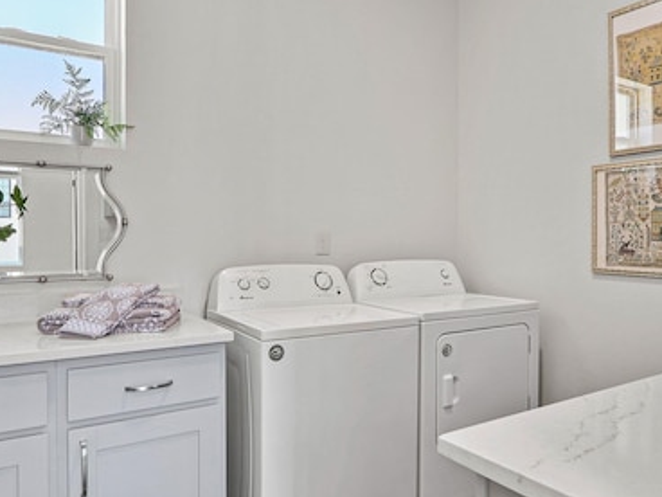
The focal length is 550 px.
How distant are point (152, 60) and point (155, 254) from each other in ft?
2.62

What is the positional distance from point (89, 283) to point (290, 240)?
2.83 ft

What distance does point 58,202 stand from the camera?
2.19 m

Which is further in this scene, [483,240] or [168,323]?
[483,240]

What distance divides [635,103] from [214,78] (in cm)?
182

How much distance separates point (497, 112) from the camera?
2891 millimetres

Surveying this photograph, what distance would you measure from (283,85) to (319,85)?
0.20 m

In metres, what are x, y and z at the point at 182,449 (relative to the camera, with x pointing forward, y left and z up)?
(1.87, 0.48, -0.66)

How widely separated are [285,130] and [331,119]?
0.89 feet

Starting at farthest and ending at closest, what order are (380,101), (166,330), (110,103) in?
(380,101) > (110,103) > (166,330)

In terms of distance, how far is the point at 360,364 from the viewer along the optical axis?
2088 mm

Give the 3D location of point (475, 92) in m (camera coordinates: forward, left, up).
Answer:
(3.03, -0.82, 0.88)

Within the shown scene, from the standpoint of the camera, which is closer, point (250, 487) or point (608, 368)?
point (250, 487)

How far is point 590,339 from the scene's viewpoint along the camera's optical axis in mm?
2441

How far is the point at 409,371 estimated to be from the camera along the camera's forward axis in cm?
219

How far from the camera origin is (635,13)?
86.5 inches

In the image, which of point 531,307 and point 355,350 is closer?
point 355,350

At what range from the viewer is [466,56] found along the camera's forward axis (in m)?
3.09

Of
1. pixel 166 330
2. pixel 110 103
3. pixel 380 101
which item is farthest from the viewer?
pixel 380 101

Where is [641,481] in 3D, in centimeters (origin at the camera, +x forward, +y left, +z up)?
(72, -42, -31)

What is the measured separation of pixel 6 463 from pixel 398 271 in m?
1.77

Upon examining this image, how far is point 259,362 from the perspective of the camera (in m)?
1.92

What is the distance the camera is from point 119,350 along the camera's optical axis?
1738 millimetres
